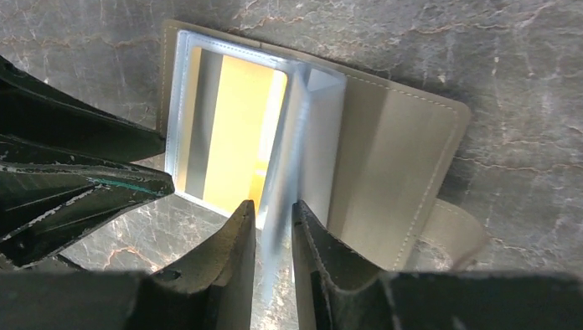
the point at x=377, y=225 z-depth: 7 in.
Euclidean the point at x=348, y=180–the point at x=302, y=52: 3 in.
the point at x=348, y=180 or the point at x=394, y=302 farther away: The point at x=348, y=180.
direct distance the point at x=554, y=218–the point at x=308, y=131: 4 in.
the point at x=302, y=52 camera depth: 7 in.
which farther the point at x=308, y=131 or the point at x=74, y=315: The point at x=308, y=131.
